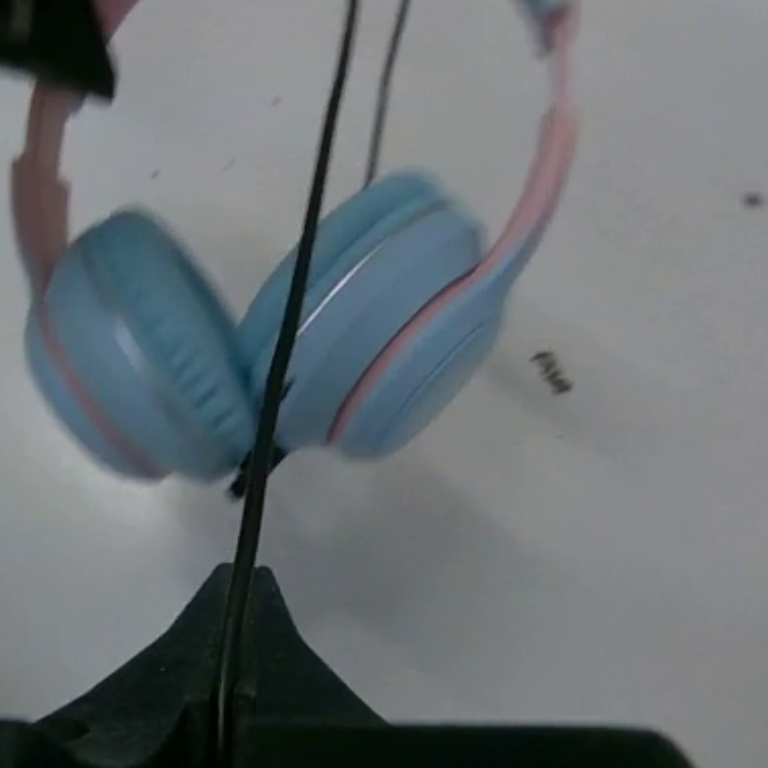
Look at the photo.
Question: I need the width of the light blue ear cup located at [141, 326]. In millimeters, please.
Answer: About 55 mm

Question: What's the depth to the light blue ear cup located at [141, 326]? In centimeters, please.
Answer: About 21.0 cm

